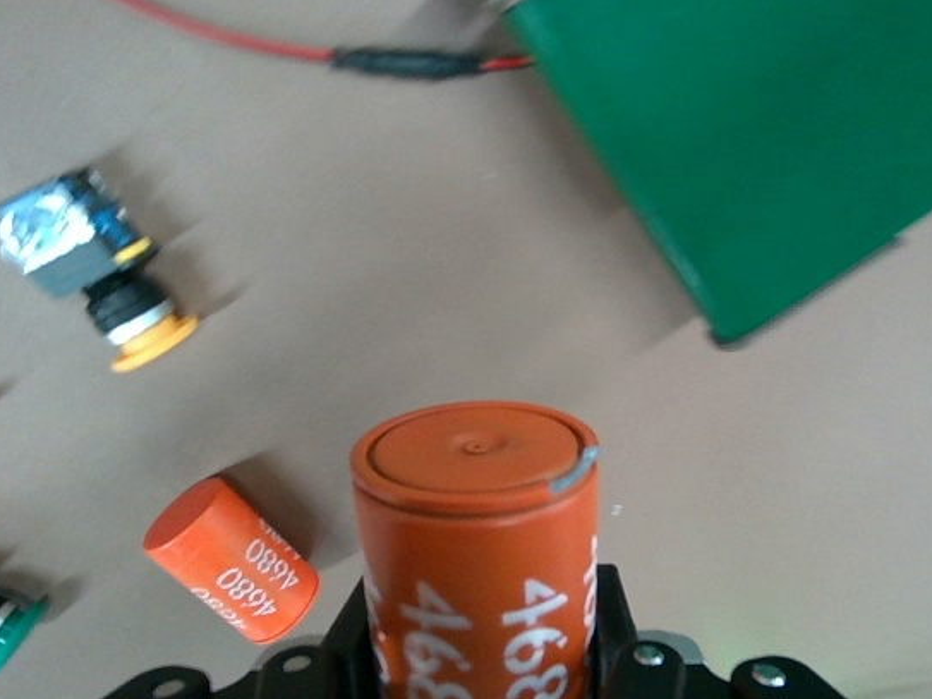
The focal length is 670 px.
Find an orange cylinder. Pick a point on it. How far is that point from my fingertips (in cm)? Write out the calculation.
Where the fingertips would meet: at (492, 600), depth ≈ 16.4 cm
Orange cylinder: at (472, 492), depth ≈ 10.8 cm
Forward = object depth - fingertip depth = 10.8 - 16.4 = -5.6 cm
Right of the fingertips ≈ 0.0 cm
Down from the fingertips ≈ -3.9 cm
Straight-line distance = √(forward² + right² + down²) = √((-5.6)² + 0.0² + (-3.9)²) = 6.8 cm
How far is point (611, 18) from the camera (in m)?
0.209
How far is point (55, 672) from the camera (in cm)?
39.3
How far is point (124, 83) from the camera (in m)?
0.259
